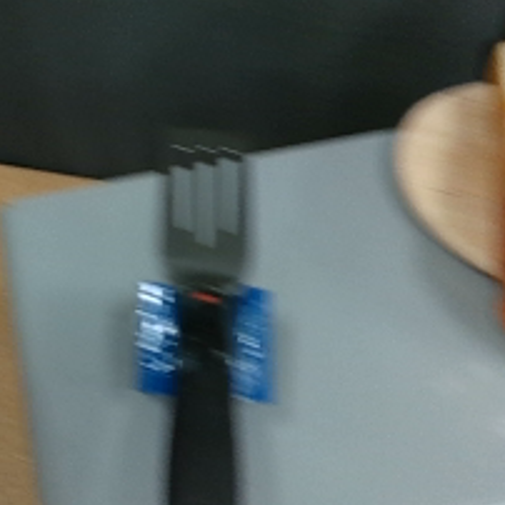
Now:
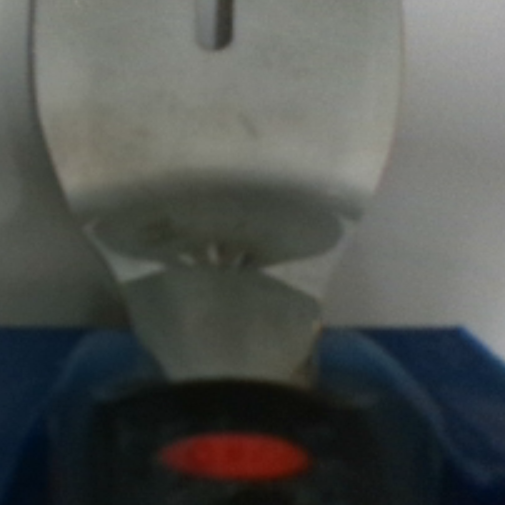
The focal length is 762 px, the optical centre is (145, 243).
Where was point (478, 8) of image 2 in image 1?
[274, 238]
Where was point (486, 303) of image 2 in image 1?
[274, 308]
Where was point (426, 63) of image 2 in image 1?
[260, 250]
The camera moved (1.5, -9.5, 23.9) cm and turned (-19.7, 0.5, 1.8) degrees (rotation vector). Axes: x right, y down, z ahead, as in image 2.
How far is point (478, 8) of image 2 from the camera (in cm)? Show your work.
Match in image 1: (274, 238)
Lens distortion: small
Without the rotation = (274, 238) rotated by (19.7, -0.5, -1.8) degrees = (271, -40)
Disparity in x = 271 - 478 = -207 px
Pixels from centre = 271 - 145 = 126 px
Depth = (focal length * move right - pixels from centre * move ahead) / disparity = (762 * 1.5 - 126 * 23.9) / (-207) = (1143 - 3011.4) / (-207) = -1868.4 / (-207) = 9.0 cm
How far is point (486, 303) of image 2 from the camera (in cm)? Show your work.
Match in image 1: (274, 308)
Lens distortion: small
Without the rotation = (274, 308) rotated by (19.7, -0.5, -1.8) degrees = (269, 37)
Disparity in y = 37 - 303 = -266 px
Pixels from centre = 37 - 243 = -206 px
Depth = (focal length * move down - pixels from centre * move ahead) / disparity = (762 * (-9.5) - (-206) * 23.9) / (-266) = (-7239 - (-4923.4)) / (-266) = -2315.6 / (-266) = 8.7 cm
